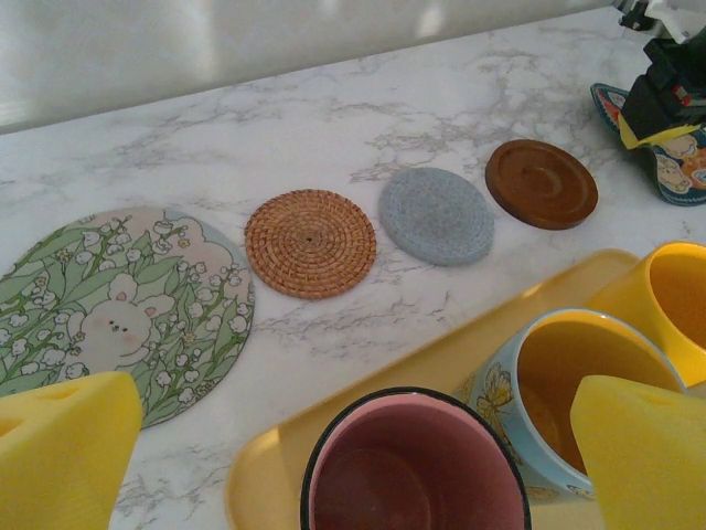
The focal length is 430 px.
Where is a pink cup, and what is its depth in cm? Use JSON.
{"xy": [414, 476], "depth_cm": 25.9}
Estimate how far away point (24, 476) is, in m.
0.07
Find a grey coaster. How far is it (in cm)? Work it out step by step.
Pixel: (438, 215)
Opposite edges: (378, 217), (493, 217)
Size in the image = 493 − 378 = 115 px
Real size ≈ 10.6 cm
Depth = focal length × real size ÷ size in the image = 430 × 10.6 ÷ 115 = 39.6 cm
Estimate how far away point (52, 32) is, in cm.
35.0
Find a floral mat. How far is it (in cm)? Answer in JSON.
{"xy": [111, 310], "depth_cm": 30.6}
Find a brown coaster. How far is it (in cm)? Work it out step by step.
Pixel: (541, 183)
Opposite edges: (490, 159), (593, 210)
Size in the image = √((593 − 490)² + (210 − 159)²) = 115 px
Real size ≈ 10.8 cm
Depth = focal length × real size ÷ size in the image = 430 × 10.8 ÷ 115 = 40.4 cm
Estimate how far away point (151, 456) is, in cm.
26.2
